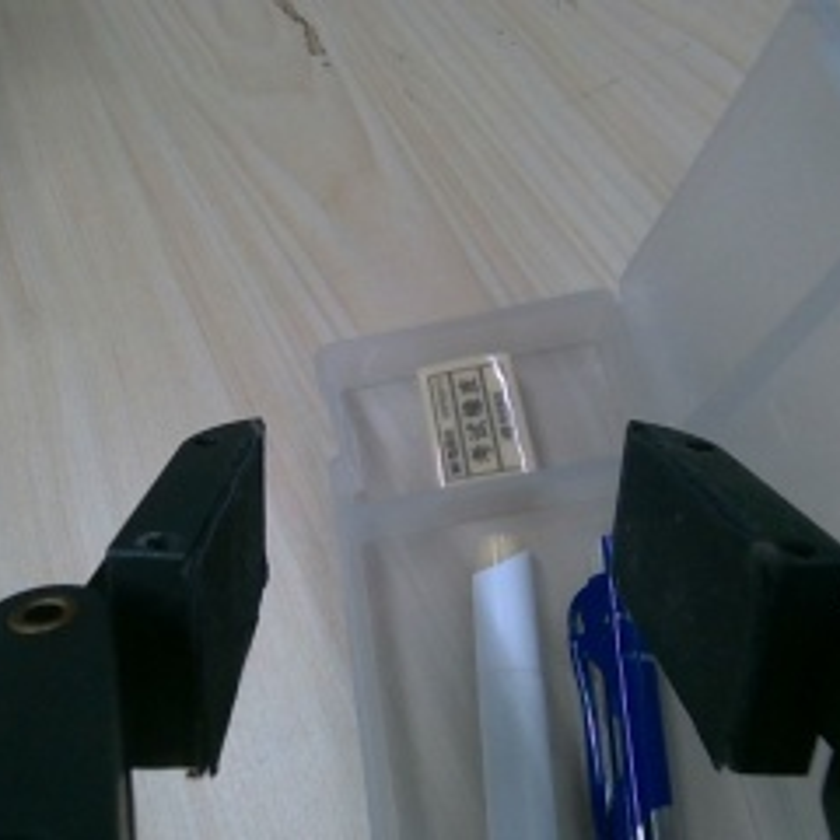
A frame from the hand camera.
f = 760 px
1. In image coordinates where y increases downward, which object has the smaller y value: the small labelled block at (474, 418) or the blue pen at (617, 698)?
The small labelled block
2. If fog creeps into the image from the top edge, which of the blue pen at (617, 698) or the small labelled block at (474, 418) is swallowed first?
The small labelled block
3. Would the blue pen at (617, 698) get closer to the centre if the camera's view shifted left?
No
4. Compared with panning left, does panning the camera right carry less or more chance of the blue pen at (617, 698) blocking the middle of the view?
More
